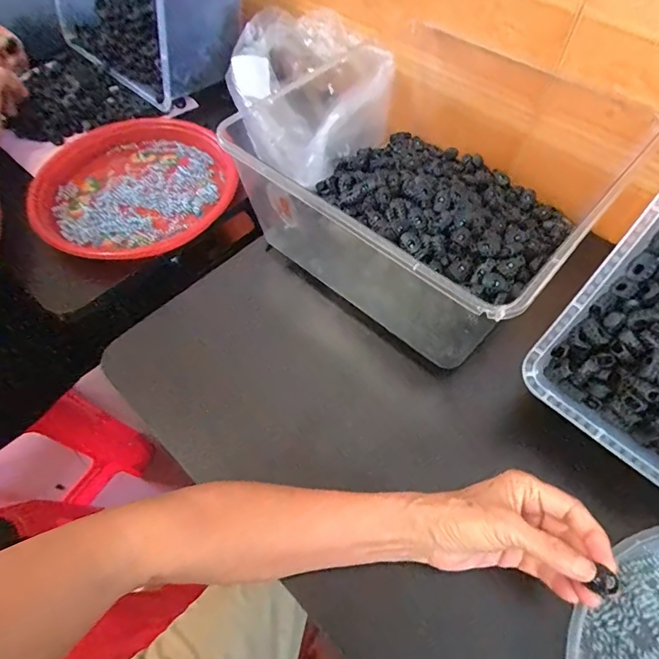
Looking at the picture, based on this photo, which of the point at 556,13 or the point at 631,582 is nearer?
the point at 631,582

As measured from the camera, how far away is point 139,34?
67.2cm

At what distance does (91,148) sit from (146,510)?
50.6 cm

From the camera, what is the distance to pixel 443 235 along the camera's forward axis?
1.359ft

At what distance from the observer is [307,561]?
1.040 ft

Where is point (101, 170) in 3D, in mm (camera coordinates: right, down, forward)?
(-306, -213, 592)

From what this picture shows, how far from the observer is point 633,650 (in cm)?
30.5

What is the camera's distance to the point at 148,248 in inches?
19.33

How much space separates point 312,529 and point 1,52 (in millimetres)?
766

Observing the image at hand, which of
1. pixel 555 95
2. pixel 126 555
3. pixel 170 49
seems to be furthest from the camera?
pixel 170 49

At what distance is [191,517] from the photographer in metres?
0.30

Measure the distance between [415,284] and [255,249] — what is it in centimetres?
19.6

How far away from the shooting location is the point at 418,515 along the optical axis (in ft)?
1.02

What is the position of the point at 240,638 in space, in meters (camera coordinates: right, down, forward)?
(-0.099, 0.343, 0.490)

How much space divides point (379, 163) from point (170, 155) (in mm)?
292

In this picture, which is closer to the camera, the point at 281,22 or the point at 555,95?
the point at 555,95

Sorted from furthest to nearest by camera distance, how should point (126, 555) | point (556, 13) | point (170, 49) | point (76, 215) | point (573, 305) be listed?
point (170, 49) → point (76, 215) → point (556, 13) → point (573, 305) → point (126, 555)

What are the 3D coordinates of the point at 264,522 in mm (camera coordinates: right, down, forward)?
(-44, 132, 303)

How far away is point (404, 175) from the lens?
0.50 metres

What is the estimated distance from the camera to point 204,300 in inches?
19.11

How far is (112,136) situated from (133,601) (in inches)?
27.29

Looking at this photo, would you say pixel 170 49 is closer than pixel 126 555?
No

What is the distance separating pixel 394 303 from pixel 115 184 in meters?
0.39
